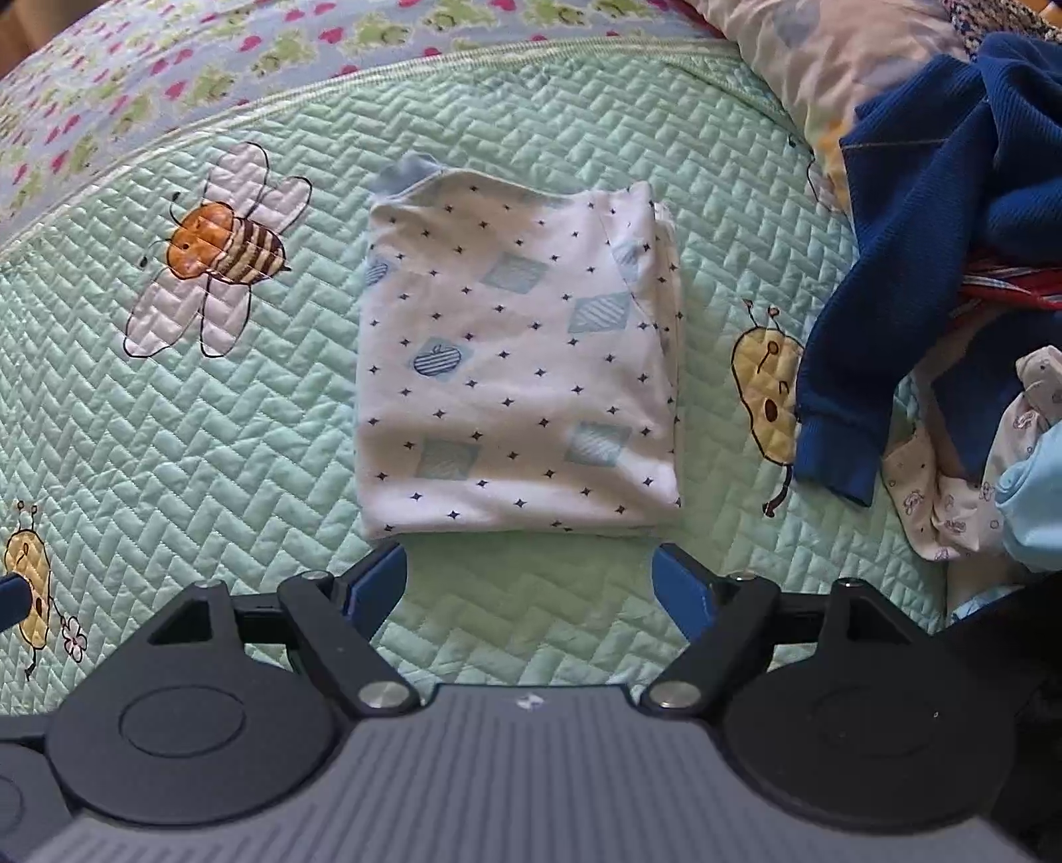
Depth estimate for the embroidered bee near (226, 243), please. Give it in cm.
29.0 centimetres

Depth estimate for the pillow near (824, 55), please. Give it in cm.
26.0 centimetres

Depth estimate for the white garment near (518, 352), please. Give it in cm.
26.1 centimetres

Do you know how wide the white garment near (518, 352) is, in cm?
17.3 centimetres

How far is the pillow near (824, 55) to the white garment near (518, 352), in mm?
359 millimetres

